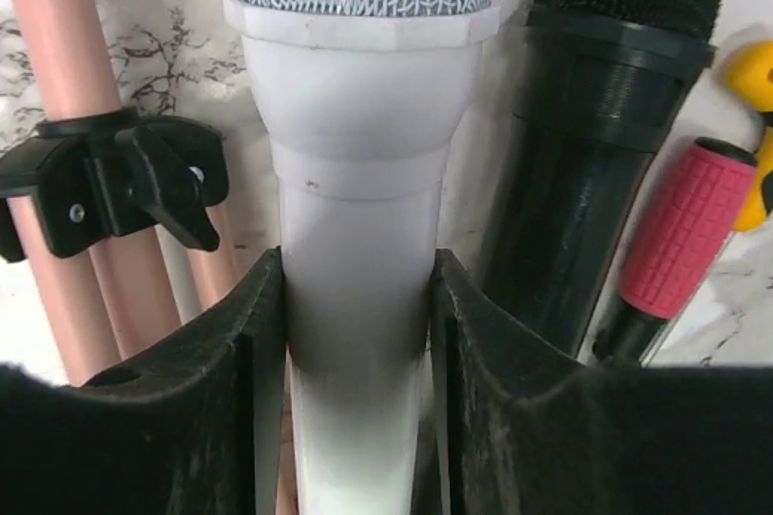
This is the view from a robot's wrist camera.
1. Should a hand pushing the thin pink tripod legs at column 45, row 49 toward the gripper rest on its left side, camera's view?
yes
2. If this image were a map with north pointing up, which of the red-handled screwdriver at column 685, row 228 or the thin pink tripod legs at column 45, row 49 would lie further north?
the thin pink tripod legs
3. If the red-handled screwdriver at column 685, row 228 tows the white microphone at column 362, row 49 behind it, which way is the pair heading in the image, right or left?
right
4. If the white microphone at column 362, row 49 and the thin pink tripod legs at column 45, row 49 swapped places, on which side of the white microphone at column 362, row 49 would the thin pink tripod legs at column 45, row 49 then be in the image, right or left?
right
